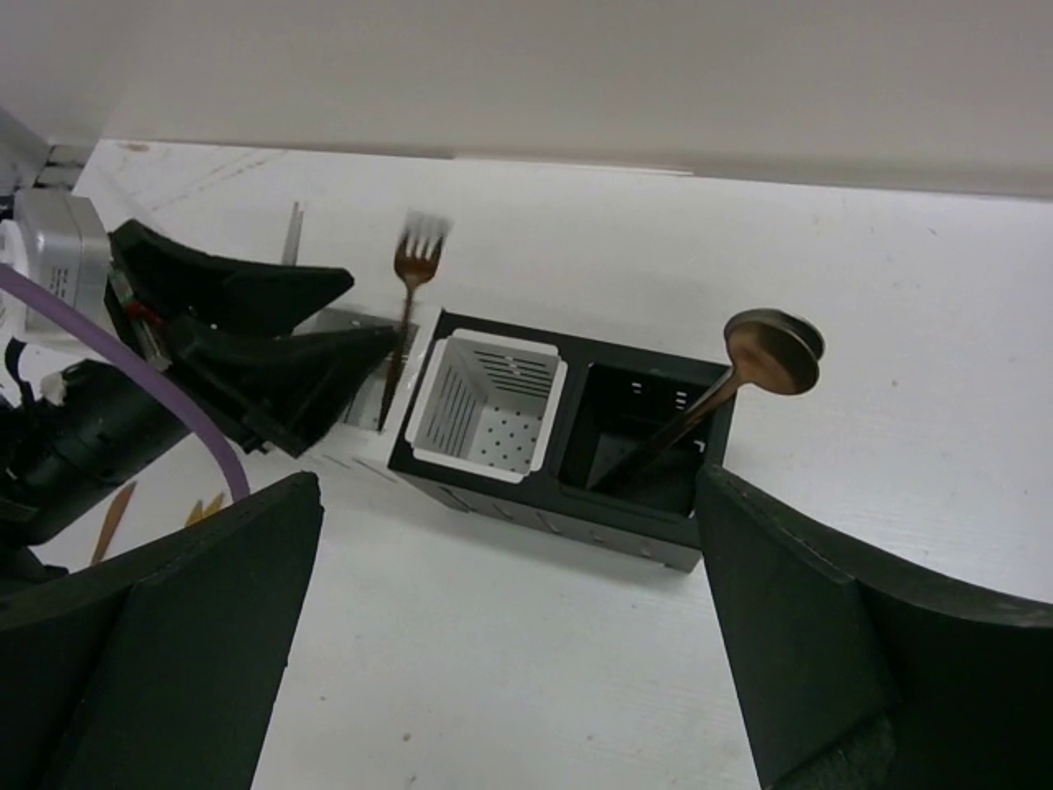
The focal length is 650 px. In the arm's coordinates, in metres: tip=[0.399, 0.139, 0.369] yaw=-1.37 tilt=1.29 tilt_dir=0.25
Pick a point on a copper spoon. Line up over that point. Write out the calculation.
Copper spoon: pixel (775, 351)
Going straight down, the gripper lands at: (608, 619)
Gap right in the picture: about 0.100 m
Gap up in the picture: about 0.105 m
Picture right, in the arm's axes = (cos(yaw), sin(yaw)) = (cos(-1.37), sin(-1.37)) = (0.199, -0.980)
Picture up, in the arm's axes = (-sin(yaw), cos(yaw)) = (0.980, 0.199)
Move = gap right * picture right + gap up * picture up = 0.100 * (0.199, -0.980) + 0.105 * (0.980, 0.199) = (0.123, -0.077) m
Goal = tip + move = (0.399, 0.139) + (0.123, -0.077) = (0.522, 0.062) m
Distance to move = sqrt(0.123^2 + (-0.077)^2) = 0.145 m
Lined up before moving (within 0.02 m)? 0.145 >= 0.02, so no
